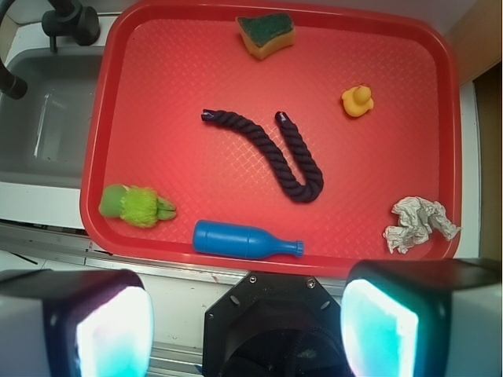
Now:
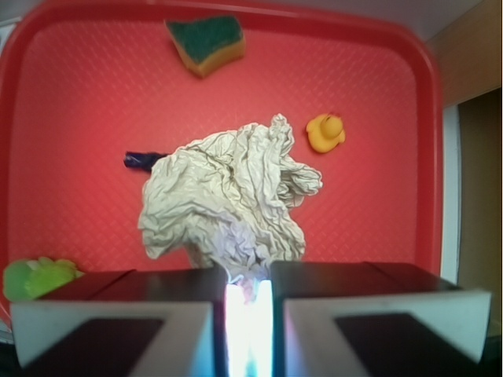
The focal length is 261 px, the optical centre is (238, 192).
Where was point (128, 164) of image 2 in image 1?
[204, 118]
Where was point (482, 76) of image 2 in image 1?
[486, 55]
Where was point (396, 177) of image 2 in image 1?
[419, 141]
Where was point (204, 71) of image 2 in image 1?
[263, 54]
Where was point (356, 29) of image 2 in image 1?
[383, 24]
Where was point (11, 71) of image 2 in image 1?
[119, 52]
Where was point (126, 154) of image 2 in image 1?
[204, 111]
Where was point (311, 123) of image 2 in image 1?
[345, 93]
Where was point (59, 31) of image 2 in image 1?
[155, 25]
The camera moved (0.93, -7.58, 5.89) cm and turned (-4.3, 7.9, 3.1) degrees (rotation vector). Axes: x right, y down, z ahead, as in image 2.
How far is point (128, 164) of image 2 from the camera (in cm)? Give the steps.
In image 1: (204, 118)
Lens distortion: small
Without the rotation = (204, 118) rotated by (4.3, -7.9, -3.1) degrees = (160, 97)
Shift in y = 97 − 164 = -67 px
Pixels from centre = 97 − 192 = -95 px
Depth = (focal length × move down − pixels from centre × move ahead) ÷ shift = (261 × (-7.58) − (-95) × 5.89) ÷ (-67) = (-1978.38 − (-559.55)) ÷ (-67) = -1418.83 ÷ (-67) = 21.2 cm
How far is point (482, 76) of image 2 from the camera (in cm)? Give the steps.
In image 1: (486, 55)
Lens distortion: too large to triangulate
Depth by eye ≈ 19.4 cm
